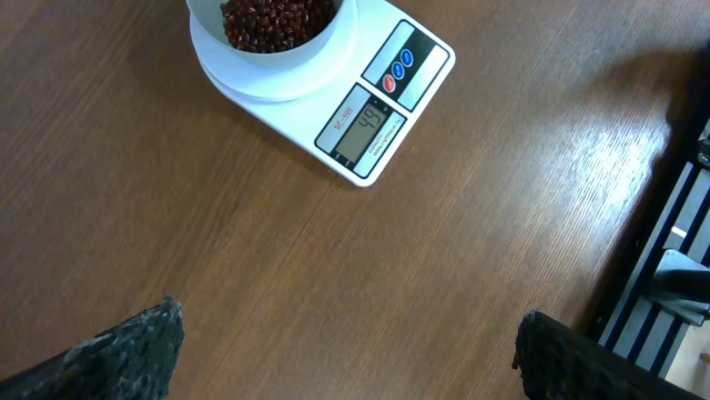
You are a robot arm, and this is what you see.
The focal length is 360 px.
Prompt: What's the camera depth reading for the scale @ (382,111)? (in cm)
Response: around 31.8 cm

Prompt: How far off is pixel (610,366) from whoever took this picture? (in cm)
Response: around 6.7 cm

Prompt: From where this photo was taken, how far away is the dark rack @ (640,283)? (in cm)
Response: around 30.1 cm

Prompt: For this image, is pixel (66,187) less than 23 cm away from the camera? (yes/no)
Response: no

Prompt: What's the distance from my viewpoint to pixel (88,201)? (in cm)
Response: around 32.6 cm

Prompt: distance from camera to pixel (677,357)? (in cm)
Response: around 30.4 cm

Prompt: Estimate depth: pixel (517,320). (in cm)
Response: around 31.4 cm

